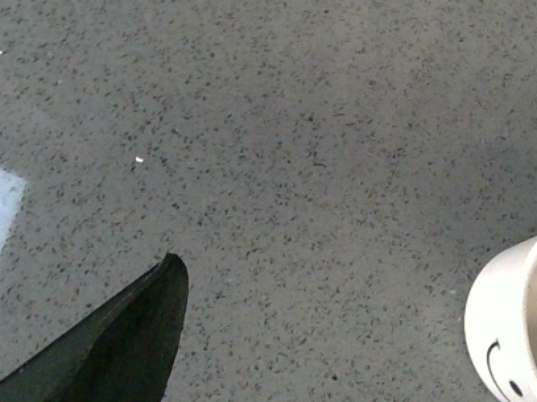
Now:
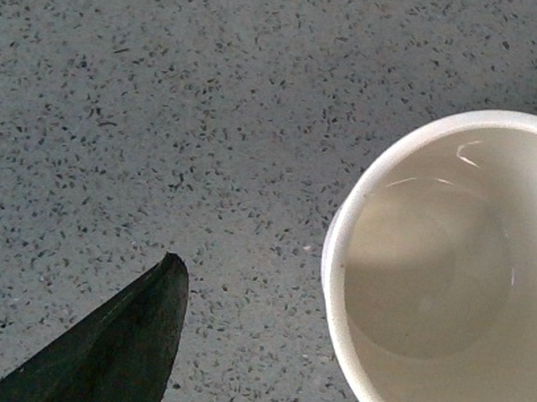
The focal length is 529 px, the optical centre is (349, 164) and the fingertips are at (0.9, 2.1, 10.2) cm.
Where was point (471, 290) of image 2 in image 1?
out of view
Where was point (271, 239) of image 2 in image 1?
[426, 278]
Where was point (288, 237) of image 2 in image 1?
[439, 280]
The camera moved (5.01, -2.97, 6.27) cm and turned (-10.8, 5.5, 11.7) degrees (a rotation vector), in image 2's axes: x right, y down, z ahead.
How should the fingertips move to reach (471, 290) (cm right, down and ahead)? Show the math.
Same point in image 1: out of view, so can't triangulate
Estimated depth ≈ 21.5 cm
Right of the camera = (x - centre x) · depth / focal length = (471 - 349) · 21.5 / 529 = 5.0 cm
Down from the camera = (y - centre y) · depth / focal length = (290 - 164) · 21.5 / 529 = 5.1 cm
Offset = (right, down, depth) - fingertips = (5.0, 5.1, 21.5) - (0.9, 2.1, 10.2) = (4.1, 3.0, 11.3) cm
Would closing now pinch that exact spot? no
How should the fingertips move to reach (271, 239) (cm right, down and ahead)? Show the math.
Same point in image 1: (426, 278)
Lens distortion: small
Corrected for the turn = (426, 278) rotated by (10.8, -5.5, -11.7) degrees = (385, 164)
Shift in x = 385 - 271 = 114 px
Pixels from centre = 385 - 349 = 36 px
Depth = (focal length · move right - pixels from centre · move ahead) / shift = (529 · 5.01 - 36 · 6.27) / 114 = (2650.29 - 225.72) / 114 = 2424.57 / 114 = 21.3 cm
Right of the camera = (x - centre x) · depth / focal length = (271 - 349) · 21.3 / 529 = -3.1 cm
Down from the camera = (y - centre y) · depth / focal length = (239 - 164) · 21.3 / 529 = 3.0 cm
Offset = (right, down, depth) - fingertips = (-3.1, 3.0, 21.3) - (0.9, 2.1, 10.2) = (-4.0, 0.9, 11.1) cm
Would closing now pinch that exact spot? no
